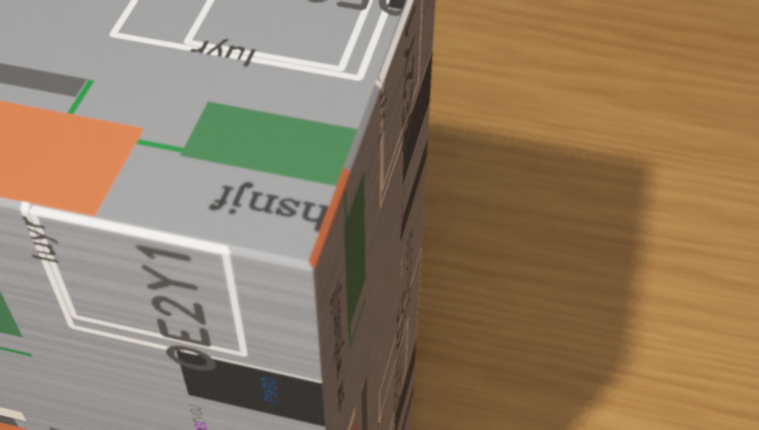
Q1. Which is farther away in this picture, the spot at pixel <265, 229> or the spot at pixel <432, 197>?
A1. The spot at pixel <432, 197> is the farther one.

Q2. Camera distance of the spot at pixel <418, 75> in cm?
A2. It's roughly 17.2 cm from the lens.

Q3. The spot at pixel <535, 331> or the spot at pixel <229, 221>, farther from camera?
A3. The spot at pixel <535, 331> sits farther back.

Q4. At what distance from the camera does the spot at pixel <110, 206> appear in cm?
A4. About 12.5 cm.

Q5. Work out how far the spot at pixel <103, 62> is from the camera's viewpoint. Answer in cm.
A5. Close to 14.1 cm.

Q6. Estimate the real-world distance between the spot at pixel <418, 75> and the spot at pixel <110, 206>. Answer in cm.
A6. 6.6 cm

